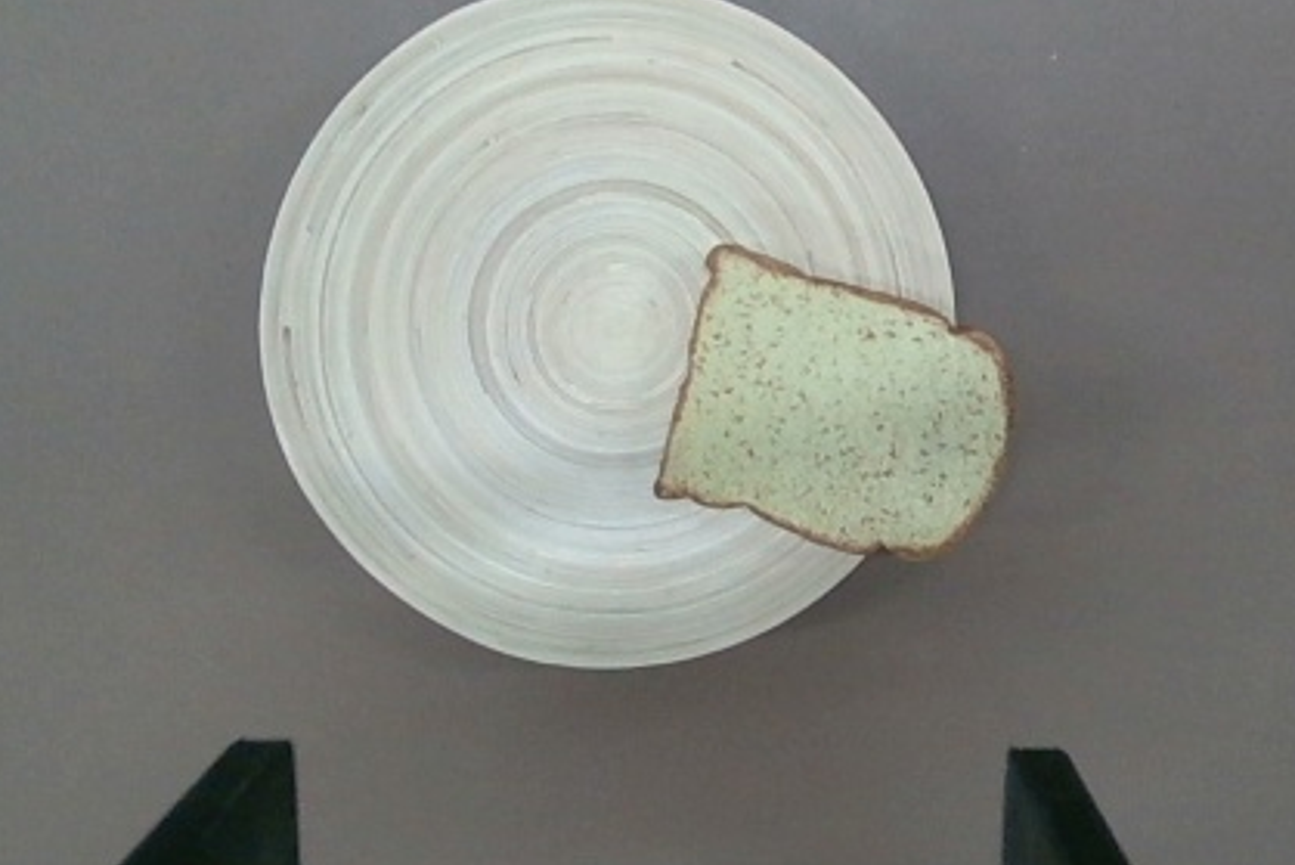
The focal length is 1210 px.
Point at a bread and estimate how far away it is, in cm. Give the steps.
Position in the image: (841, 413)
Endpoints: (688, 368), (1000, 460)
Apparent span = sqrt((1000 - 688)^2 + (460 - 368)^2) = 325 px
Physical span: about 13.8 cm
Depth = focal length * physical span / apparent span = 1210 * 13.8 / 325 = 51.4 cm
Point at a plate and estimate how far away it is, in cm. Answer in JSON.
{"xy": [506, 212], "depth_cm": 53.3}
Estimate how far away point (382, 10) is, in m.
0.531
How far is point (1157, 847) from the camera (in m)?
0.579
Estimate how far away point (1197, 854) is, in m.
0.580
